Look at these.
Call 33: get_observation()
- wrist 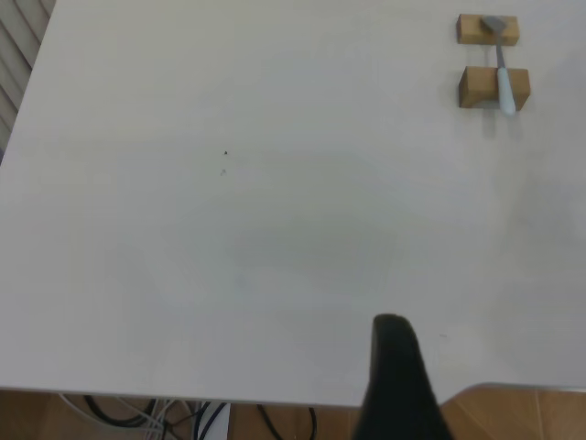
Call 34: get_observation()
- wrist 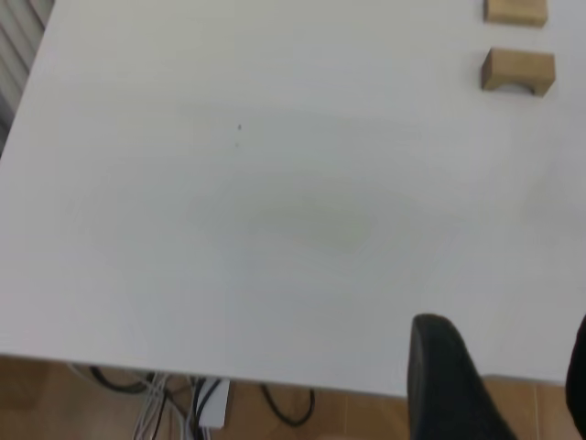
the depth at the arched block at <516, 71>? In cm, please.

About 53.5 centimeters.

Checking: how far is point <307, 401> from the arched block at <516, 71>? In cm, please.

About 90.2 centimeters.

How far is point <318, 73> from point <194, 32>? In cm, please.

About 13.9 centimeters.

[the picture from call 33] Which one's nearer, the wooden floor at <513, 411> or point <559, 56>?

Point <559, 56>.

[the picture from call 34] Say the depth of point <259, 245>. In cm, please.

About 50.2 centimeters.

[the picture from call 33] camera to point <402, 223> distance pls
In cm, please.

About 52.5 centimeters.

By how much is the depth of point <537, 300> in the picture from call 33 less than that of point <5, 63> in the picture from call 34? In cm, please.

16.6 centimeters.

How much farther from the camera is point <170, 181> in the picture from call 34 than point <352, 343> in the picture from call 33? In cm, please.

41.6 centimeters.

